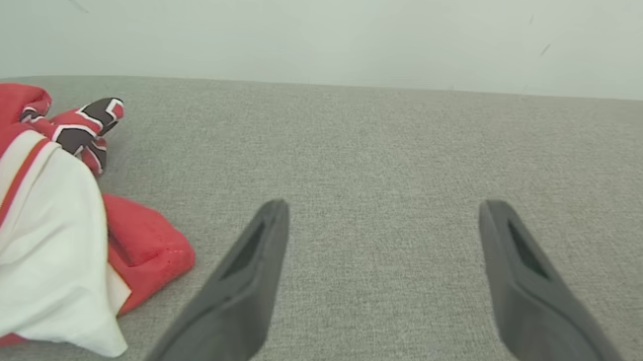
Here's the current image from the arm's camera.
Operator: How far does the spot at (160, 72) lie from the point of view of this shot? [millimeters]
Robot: Estimated at 593 mm.
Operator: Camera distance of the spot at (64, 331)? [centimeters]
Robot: About 19.8 cm from the camera.
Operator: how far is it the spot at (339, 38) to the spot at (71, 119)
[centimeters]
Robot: Best guess: 36.1 cm.
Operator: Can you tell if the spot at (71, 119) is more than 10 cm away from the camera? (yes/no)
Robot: Yes.
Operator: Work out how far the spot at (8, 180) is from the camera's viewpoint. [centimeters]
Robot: It's 23.5 cm away.
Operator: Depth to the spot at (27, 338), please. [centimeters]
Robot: Maybe 20.1 cm.
